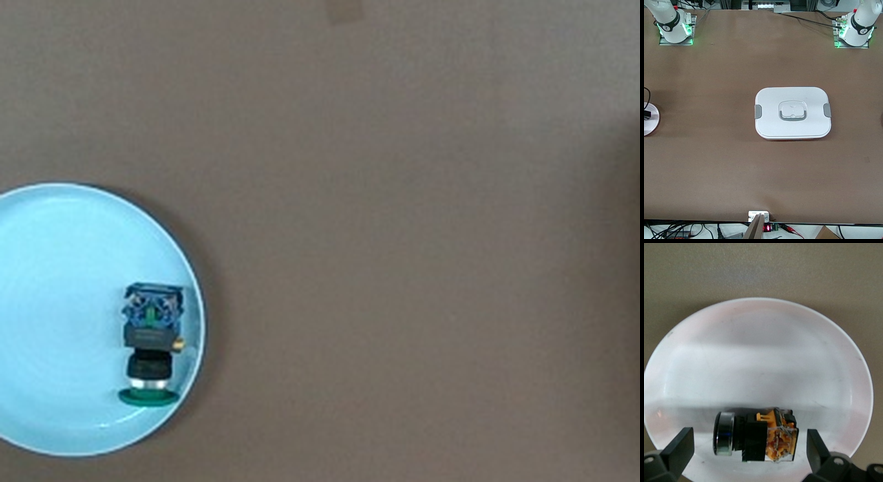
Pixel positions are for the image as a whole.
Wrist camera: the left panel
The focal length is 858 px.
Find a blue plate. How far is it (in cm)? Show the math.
Location: (27, 321)
Opposite edges: (65, 184), (65, 456)
Size in pixels = 456 − 184 = 272 px
Physical size ≈ 18.4 cm
Distance from the camera = focal length × physical size ÷ size in pixels = 858 × 18.4 ÷ 272 = 58.0 cm
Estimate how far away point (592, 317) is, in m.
0.581
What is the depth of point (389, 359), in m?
0.587
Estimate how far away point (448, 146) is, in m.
0.562
